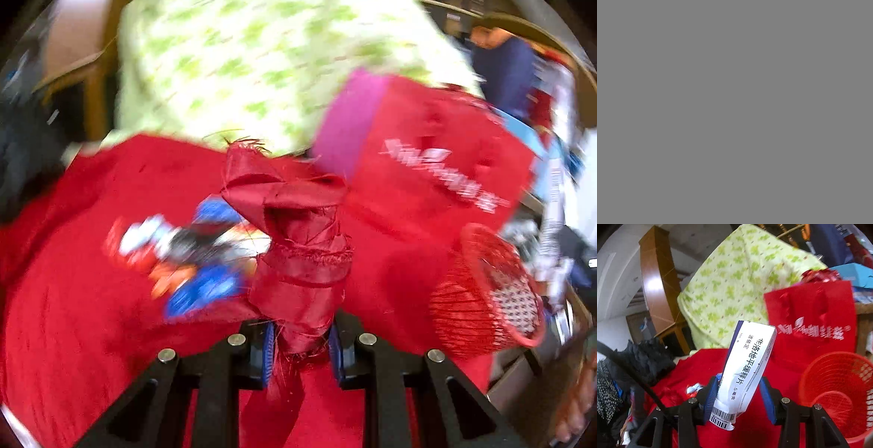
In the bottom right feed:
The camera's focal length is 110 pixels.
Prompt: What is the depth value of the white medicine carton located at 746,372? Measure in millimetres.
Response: 101 millimetres

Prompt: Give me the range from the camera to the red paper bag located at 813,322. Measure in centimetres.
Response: 30.2 centimetres

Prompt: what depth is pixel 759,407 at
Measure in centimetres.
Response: 31.5 centimetres

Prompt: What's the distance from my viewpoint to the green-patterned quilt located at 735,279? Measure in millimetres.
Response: 1079 millimetres

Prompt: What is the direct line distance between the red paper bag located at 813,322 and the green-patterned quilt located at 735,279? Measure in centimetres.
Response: 97.5 centimetres

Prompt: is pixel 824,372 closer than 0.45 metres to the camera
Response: yes

